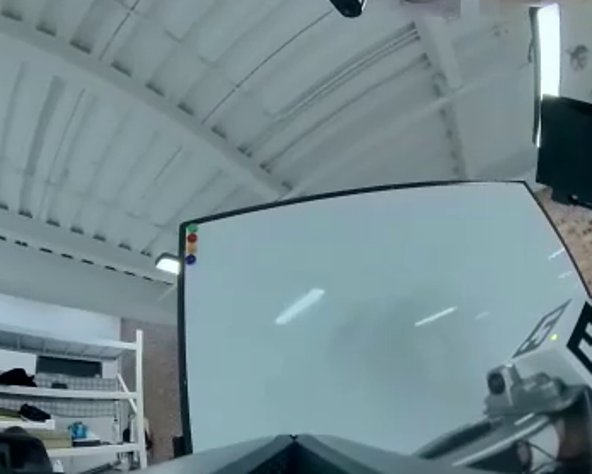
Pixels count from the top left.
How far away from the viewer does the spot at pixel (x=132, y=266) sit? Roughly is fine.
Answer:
2.3 metres
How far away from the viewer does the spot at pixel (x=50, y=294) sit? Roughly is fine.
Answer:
1.9 metres
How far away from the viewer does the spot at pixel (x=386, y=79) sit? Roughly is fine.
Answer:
1.6 metres
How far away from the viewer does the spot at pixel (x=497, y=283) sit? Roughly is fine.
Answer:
0.6 metres
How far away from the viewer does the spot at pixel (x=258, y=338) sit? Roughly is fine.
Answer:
0.5 metres
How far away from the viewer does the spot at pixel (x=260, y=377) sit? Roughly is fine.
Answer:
0.5 metres
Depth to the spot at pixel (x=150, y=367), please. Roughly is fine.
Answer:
4.3 metres
